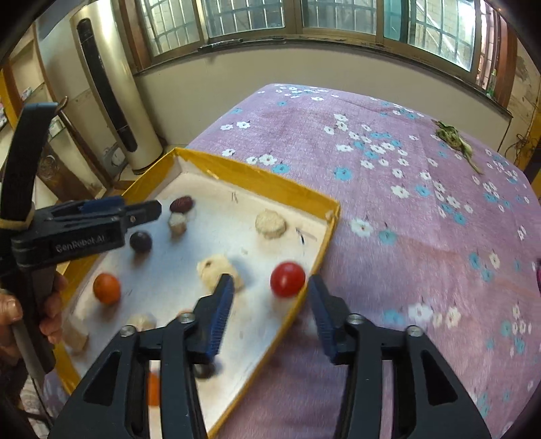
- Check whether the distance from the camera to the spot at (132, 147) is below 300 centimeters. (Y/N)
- Y
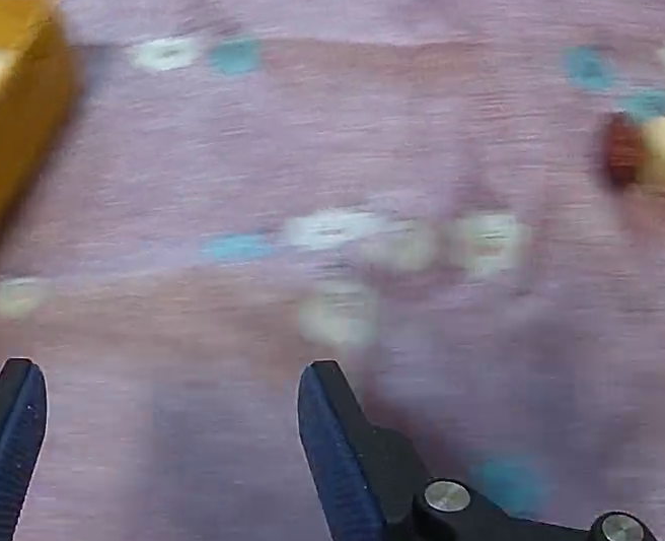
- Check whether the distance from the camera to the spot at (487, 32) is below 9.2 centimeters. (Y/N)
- N
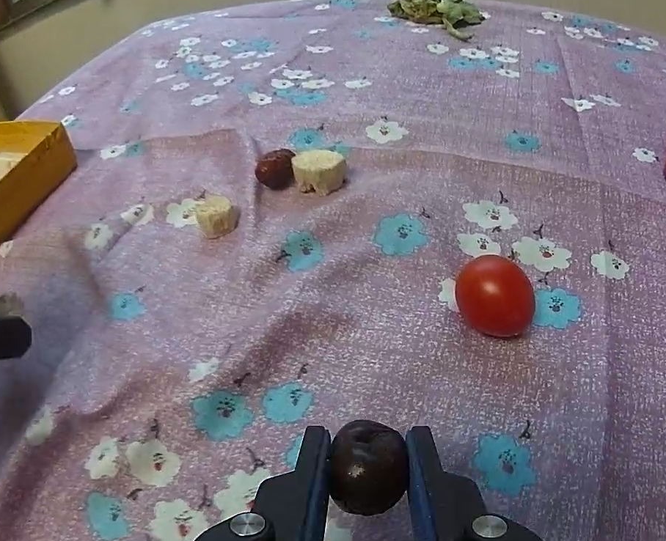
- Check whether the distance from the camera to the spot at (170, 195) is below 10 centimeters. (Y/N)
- N
